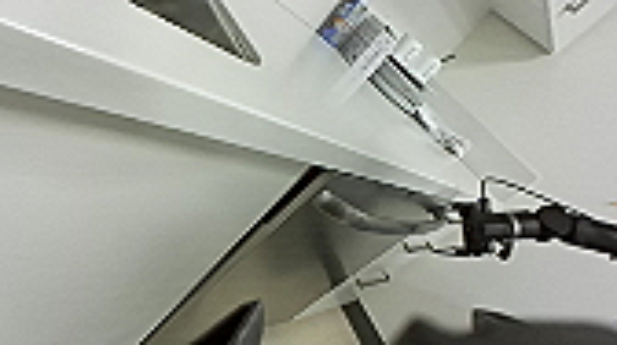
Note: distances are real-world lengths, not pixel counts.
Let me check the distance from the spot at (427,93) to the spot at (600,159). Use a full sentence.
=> A string stretched from the spot at (427,93) to the spot at (600,159) would measure 65.0 centimeters.
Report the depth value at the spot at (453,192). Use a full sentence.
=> The estimated depth of the spot at (453,192) from the camera is 78.0 centimeters.
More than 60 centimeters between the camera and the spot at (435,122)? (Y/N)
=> Y
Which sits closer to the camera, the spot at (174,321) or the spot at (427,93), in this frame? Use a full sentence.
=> In this photo, of the spot at (174,321) and the spot at (427,93), the one closer to the camera is the spot at (174,321).
